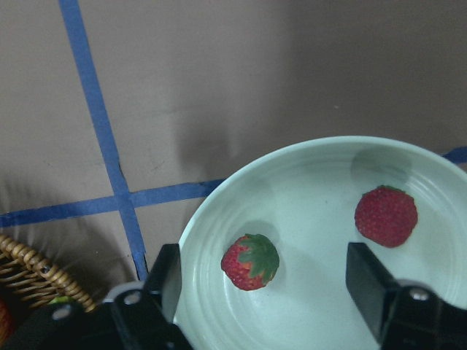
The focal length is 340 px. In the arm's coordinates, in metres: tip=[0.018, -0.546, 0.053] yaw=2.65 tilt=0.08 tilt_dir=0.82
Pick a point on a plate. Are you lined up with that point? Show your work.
Plate: at (297, 195)
Spot straight below the gripper: (261, 216)
Offset right in the picture ≈ 0.020 m
Offset up in the picture ≈ 0.013 m
Picture right, in the arm's axes = (cos(yaw), sin(yaw)) = (cos(2.65), sin(2.65)) = (-0.882, 0.472)
Picture up, in the arm's axes = (-sin(yaw), cos(yaw)) = (-0.472, -0.882)
Move = offset right * picture right + offset up * picture up = 0.020 * (-0.882, 0.472) + 0.013 * (-0.472, -0.882) = (-0.024, -0.002) m
Goal = tip + move = (0.018, -0.546) + (-0.024, -0.002) = (-0.006, -0.548) m
Distance to move = sqrt((-0.024)^2 + (-0.002)^2) = 0.024 m
Lined up (within 0.02 m)? 0.024 >= 0.02, so no
